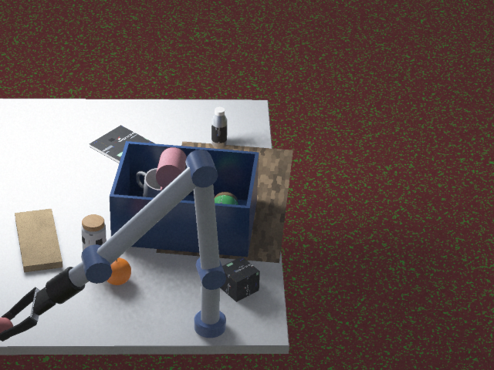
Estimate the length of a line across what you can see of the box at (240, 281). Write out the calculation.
True size: about 10.0 cm
Endpoints: (231, 261), (247, 295)
Size in pixels = sqrt((247 - 231)^2 + (295 - 261)^2) = 38 px
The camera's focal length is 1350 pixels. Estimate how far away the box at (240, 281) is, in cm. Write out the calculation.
Depth = focal length * true size / size in pixels = 1350 * 10.0 / 38 = 355.3 cm
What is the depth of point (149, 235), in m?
3.70
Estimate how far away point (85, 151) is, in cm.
408.5
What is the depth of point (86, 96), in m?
5.64
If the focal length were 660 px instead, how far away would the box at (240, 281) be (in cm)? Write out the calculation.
Depth = focal length * true size / size in pixels = 660 * 10.0 / 38 = 173.7 cm
